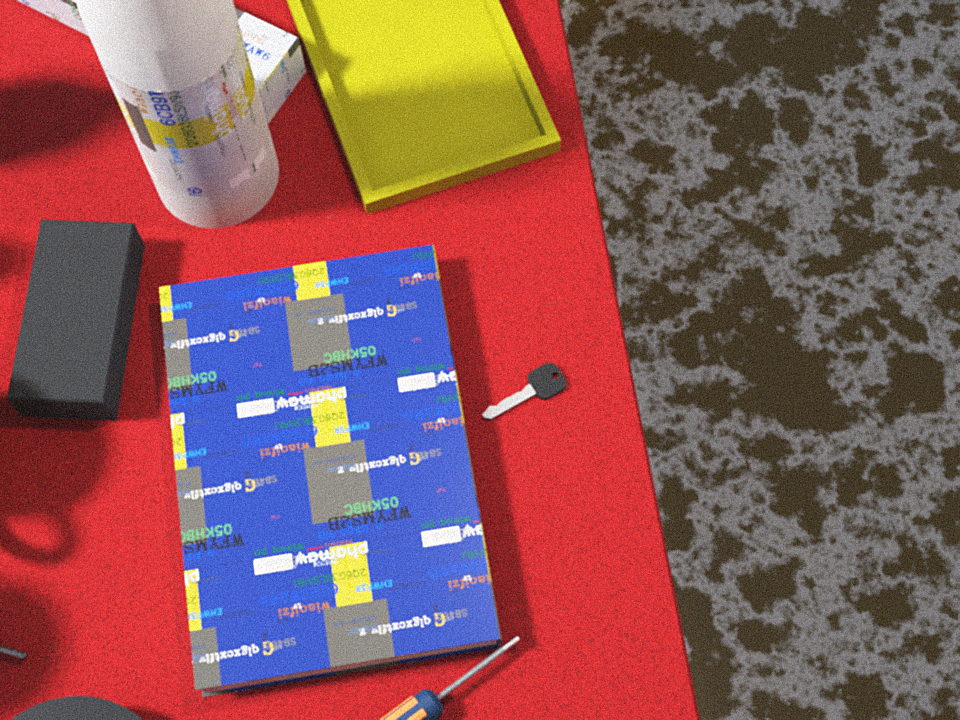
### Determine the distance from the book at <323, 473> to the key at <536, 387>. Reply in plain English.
The key at <536, 387> lies at a distance from the book at <323, 473> of about 5.2 inches.

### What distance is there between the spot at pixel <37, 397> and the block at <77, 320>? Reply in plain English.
Measured in 3D, the distance from the spot at pixel <37, 397> to the block at <77, 320> is 2.0 inches.

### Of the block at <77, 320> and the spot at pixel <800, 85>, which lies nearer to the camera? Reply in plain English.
Between the block at <77, 320> and the spot at pixel <800, 85>, the one that comes first in depth is the block at <77, 320>.

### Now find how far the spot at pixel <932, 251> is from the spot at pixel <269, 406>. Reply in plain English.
The estimated distance from the spot at pixel <932, 251> to the spot at pixel <269, 406> is 48.6 inches.

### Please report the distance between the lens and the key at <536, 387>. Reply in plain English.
From where the picture was taken, the key at <536, 387> is about 34.7 inches away.

